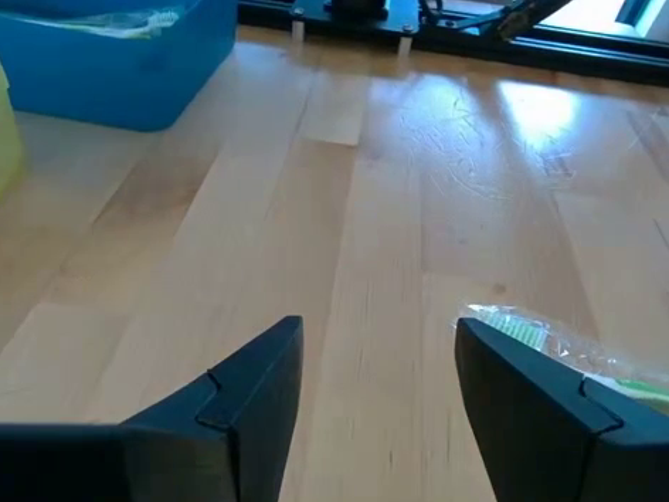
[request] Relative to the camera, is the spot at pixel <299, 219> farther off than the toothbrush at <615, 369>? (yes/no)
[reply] yes
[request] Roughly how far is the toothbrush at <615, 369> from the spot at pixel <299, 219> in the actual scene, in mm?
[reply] My estimate is 187 mm.
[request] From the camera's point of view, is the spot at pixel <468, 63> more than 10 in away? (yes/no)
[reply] yes
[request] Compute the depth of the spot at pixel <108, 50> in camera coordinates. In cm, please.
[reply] Maybe 28.0 cm.
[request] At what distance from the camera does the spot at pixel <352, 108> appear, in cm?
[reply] Approximately 37.9 cm.
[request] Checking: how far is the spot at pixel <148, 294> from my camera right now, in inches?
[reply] The depth is 9.1 in.
